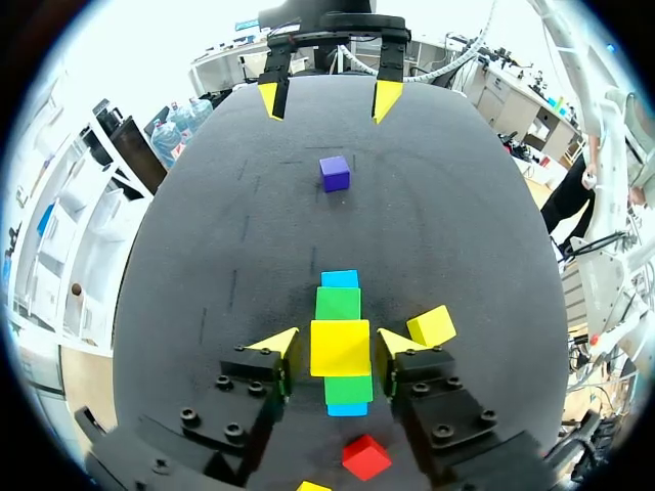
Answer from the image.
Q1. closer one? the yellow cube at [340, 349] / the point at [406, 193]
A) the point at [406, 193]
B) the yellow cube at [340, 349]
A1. B)

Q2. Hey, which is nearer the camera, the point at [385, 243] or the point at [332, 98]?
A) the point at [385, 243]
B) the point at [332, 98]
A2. A)

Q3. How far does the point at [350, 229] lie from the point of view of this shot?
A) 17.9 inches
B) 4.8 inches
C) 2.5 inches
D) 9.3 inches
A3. D)

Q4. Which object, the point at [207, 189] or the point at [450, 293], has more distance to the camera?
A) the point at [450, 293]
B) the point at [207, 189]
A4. B)

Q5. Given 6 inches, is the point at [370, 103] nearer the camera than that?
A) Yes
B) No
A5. B)

